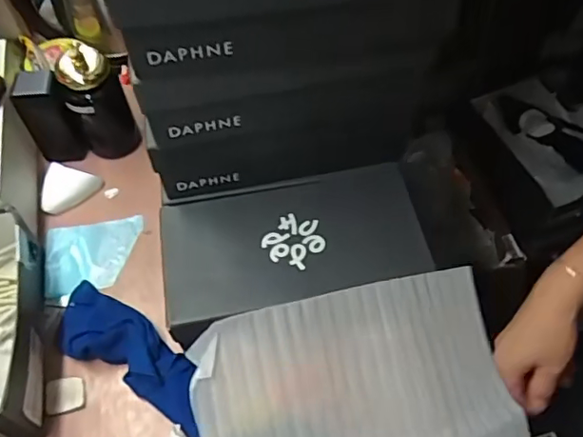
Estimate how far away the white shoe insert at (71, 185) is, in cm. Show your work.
Opposite edges: (41, 186), (102, 186)
Physical size ≈ 8.5 cm
Size in pixels = 102 - 41 = 61 px
Focal length ≈ 540 px
Distance = focal length · physical size / size in pixels = 540 · 8.5 / 61 = 75.2 cm
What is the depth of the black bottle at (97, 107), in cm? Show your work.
Opposite edges: (72, 43), (121, 157)
Physical size ≈ 16.8 cm
Size in pixels = √((121 - 72)² + (157 - 43)²) = 124 px
Distance = focal length · physical size / size in pixels = 540 · 16.8 / 124 = 73.2 cm
